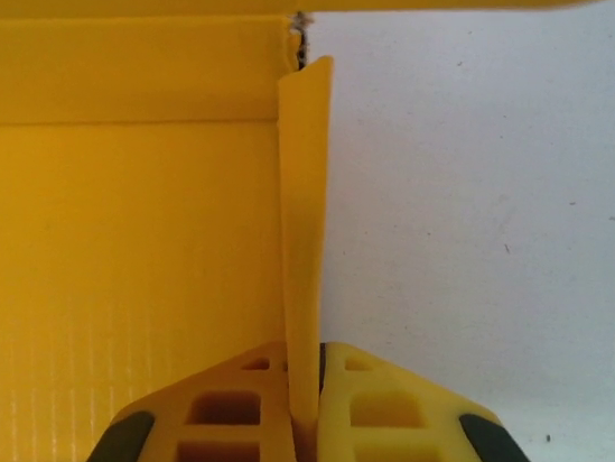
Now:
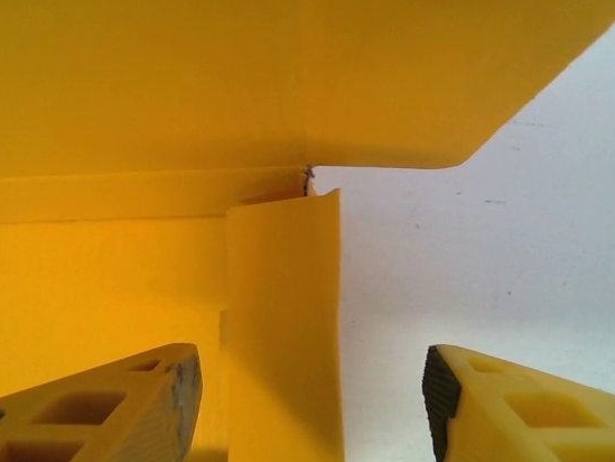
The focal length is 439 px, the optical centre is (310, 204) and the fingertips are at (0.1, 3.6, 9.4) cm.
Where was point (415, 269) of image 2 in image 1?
[497, 312]
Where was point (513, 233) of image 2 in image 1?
out of view
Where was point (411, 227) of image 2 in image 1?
[498, 248]
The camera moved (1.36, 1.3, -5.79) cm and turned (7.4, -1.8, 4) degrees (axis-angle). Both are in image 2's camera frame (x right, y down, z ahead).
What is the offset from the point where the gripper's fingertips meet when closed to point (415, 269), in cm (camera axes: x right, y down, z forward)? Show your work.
Same point in image 1: (497, 312)
Lens distortion: small
With the camera's turn undone = (497, 312) rotated by (-7.4, 1.8, -4) degrees = (531, 362)
Disparity in x = 531 − 415 = 116 px
Pixels from centre = 531 − 310 = 221 px
Depth = (focal length × move right − pixels from centre × move ahead) / disparity = (439 × 1.36 − 221 × (-5.79)) / 116 = (597.04 − (-1279.59)) / 116 = 1876.63 / 116 = 16.2 cm
Right of the camera = (x − centre x) × depth / focal length = (415 − 310) × 16.2 / 439 = 3.9 cm
Down from the camera = (y − centre y) × depth / focal length = (269 − 204) × 16.2 / 439 = 2.4 cm
Offset = (right, down, depth) − fingertips = (3.9, 2.4, 16.2) − (0.1, 3.6, 9.4) = (3.8, -1.2, 6.8) cm
Is that point where the fingertips would close? no
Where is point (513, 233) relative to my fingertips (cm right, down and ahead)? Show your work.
Same point in image 1: out of view, so can't triangulate
Depth ≈ 16.1 cm
Right of the camera = (x − centre x) × depth / focal length = (513 − 310) × 16.1 / 439 = 7.4 cm
Down from the camera = (y − centre y) × depth / focal length = (233 − 204) × 16.1 / 439 = 1.1 cm
Offset = (right, down, depth) − fingertips = (7.4, 1.1, 16.1) − (0.1, 3.6, 9.4) = (7.3, -2.5, 6.7) cm
Is that point where the fingertips would close? no
